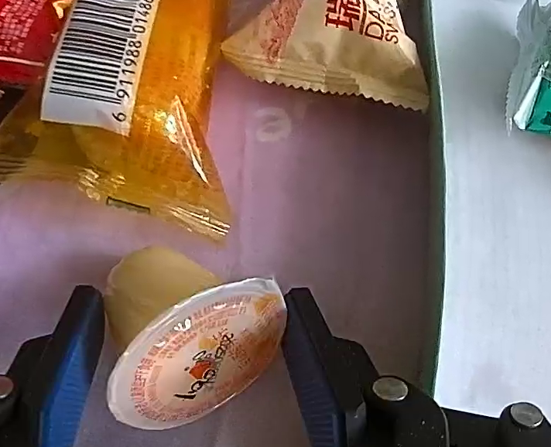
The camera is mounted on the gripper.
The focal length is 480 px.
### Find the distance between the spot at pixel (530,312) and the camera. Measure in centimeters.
13.0

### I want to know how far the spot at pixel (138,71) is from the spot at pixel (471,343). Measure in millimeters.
121

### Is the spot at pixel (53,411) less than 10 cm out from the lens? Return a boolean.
true

